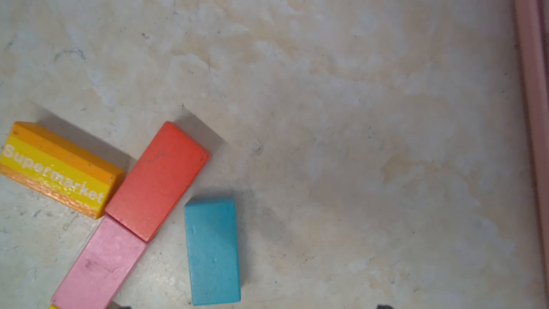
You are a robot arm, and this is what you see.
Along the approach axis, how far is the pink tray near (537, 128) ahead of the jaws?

The pink tray near (537, 128): 8.7 cm.

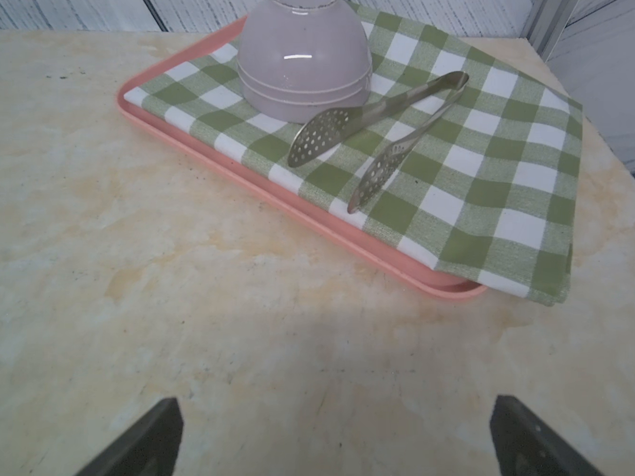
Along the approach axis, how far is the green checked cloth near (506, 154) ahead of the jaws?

The green checked cloth near (506, 154): 14.8 cm.

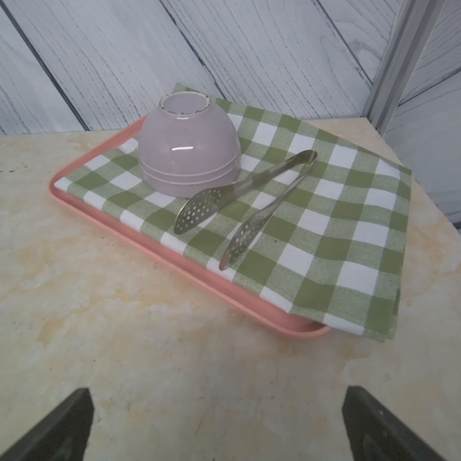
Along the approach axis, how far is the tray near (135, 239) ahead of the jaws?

The tray near (135, 239): 14.1 cm.

